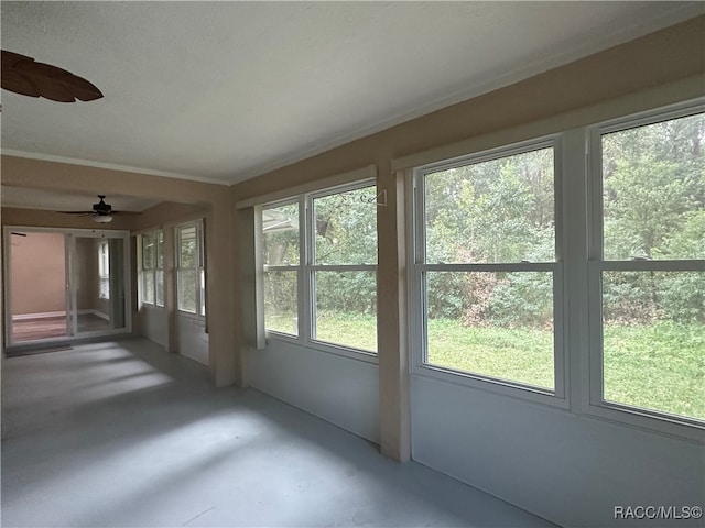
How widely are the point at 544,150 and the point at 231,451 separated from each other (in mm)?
2980

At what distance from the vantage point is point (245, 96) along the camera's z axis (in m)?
2.25

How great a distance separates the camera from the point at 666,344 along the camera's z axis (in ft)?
5.53

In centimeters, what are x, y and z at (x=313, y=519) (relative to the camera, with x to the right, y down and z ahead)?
(-22, 143, 204)

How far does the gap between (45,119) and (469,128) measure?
114 inches

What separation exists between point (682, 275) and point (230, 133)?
299cm

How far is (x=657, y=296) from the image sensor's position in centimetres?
171

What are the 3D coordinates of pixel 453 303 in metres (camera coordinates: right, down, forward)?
(0.68, 0.26, 2.46)

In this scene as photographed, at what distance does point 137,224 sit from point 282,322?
211 inches

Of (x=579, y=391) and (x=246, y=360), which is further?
(x=246, y=360)

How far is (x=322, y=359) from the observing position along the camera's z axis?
3424 millimetres

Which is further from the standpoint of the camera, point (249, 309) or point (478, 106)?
point (249, 309)

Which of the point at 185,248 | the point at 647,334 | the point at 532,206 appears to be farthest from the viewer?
the point at 185,248

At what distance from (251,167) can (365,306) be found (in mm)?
2070

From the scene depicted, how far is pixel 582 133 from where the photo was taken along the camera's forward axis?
1.87 m

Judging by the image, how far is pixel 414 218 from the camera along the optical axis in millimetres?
2631

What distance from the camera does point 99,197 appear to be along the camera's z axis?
17.9ft

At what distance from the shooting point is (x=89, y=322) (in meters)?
8.15

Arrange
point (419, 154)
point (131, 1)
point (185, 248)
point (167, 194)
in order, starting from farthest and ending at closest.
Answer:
point (185, 248)
point (167, 194)
point (419, 154)
point (131, 1)

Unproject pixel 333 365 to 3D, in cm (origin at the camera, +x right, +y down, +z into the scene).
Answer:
(-17, 92, 331)

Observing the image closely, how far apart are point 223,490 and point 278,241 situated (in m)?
2.41

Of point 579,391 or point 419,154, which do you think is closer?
point 579,391

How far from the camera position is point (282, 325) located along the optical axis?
398 centimetres
